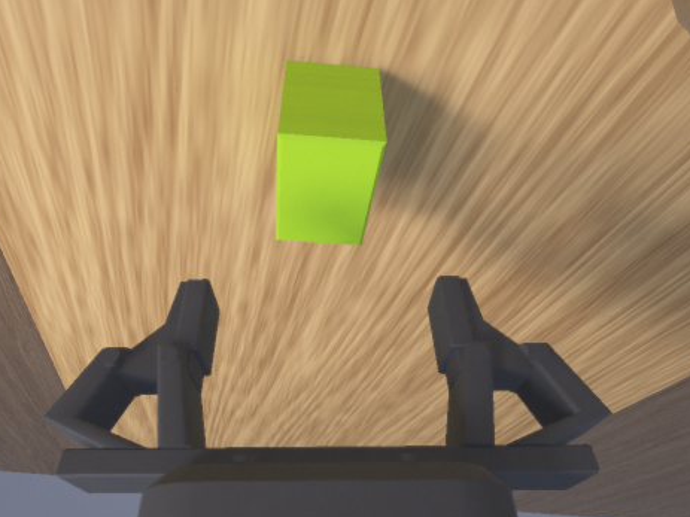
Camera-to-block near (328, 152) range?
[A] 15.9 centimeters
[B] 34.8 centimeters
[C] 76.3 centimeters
[A]
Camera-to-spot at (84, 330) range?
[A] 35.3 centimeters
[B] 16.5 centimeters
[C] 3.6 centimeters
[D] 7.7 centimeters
[A]
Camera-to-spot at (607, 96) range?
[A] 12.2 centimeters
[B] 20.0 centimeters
[B]
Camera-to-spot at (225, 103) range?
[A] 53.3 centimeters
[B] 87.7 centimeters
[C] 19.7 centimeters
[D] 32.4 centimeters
[C]
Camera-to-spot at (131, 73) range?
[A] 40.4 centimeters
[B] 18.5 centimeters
[B]
